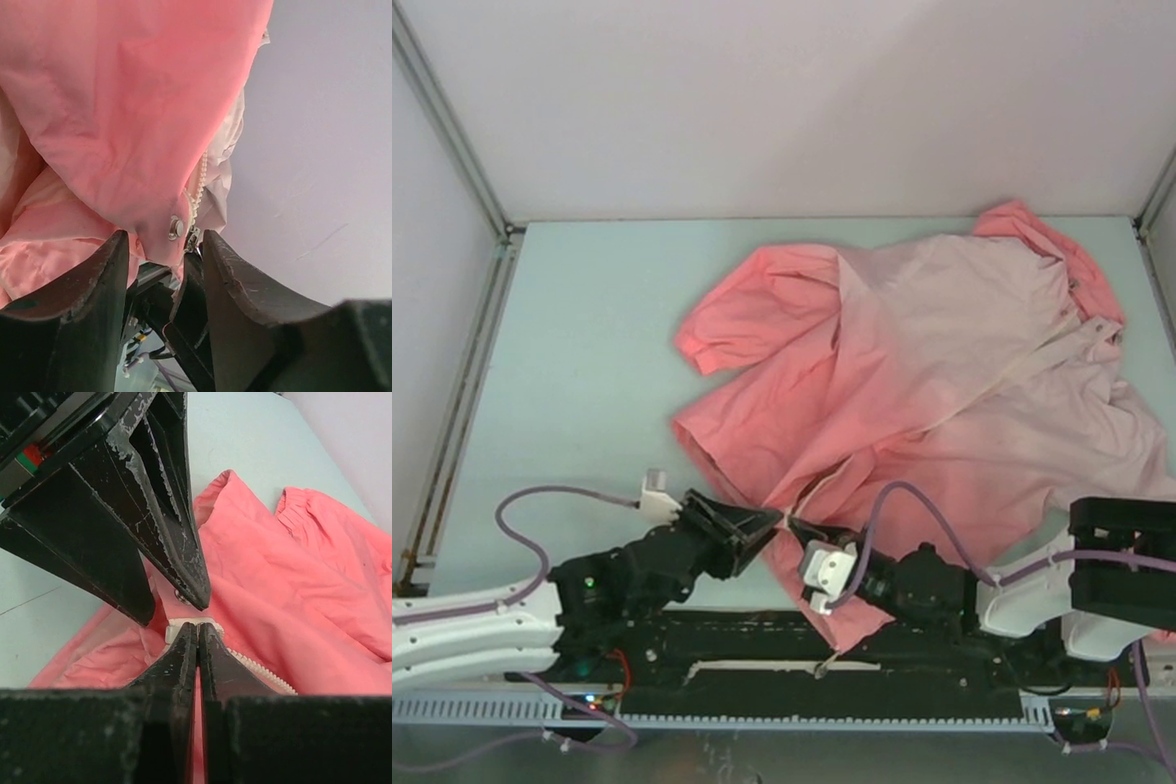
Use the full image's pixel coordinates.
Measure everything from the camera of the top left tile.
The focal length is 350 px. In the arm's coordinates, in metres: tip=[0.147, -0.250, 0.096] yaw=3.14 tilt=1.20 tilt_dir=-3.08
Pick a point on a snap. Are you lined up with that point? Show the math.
Snap: pixel (175, 228)
Spot straight below the gripper: (141, 230)
Error right in the picture ≈ 0.003 m
Error up in the picture ≈ 0.005 m
Picture right, in the arm's axes = (cos(yaw), sin(yaw)) = (cos(3.14), sin(3.14)) = (-1.000, 0.002)
Picture up, in the arm's axes = (-sin(yaw), cos(yaw)) = (-0.002, -1.000)
Move = error right · picture right + error up · picture up = 0.003 · (-1.000, 0.002) + 0.005 · (-0.002, -1.000) = (-0.003, -0.005) m
Goal = tip + move = (0.147, -0.250) + (-0.003, -0.005) = (0.144, -0.255) m
Distance to move = √((-0.003)² + (-0.005)²) = 0.006 m
Lined up (within 0.02 m)? 0.006 < 0.02, so yes
